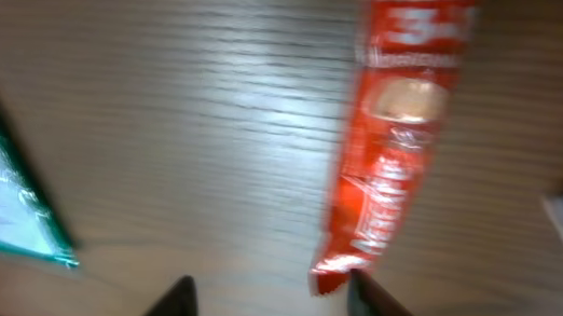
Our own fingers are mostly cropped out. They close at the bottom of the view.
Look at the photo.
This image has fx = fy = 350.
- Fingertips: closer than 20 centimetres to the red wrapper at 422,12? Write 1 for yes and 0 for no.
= 1
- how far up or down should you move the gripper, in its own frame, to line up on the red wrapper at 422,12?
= up by 7.2 centimetres
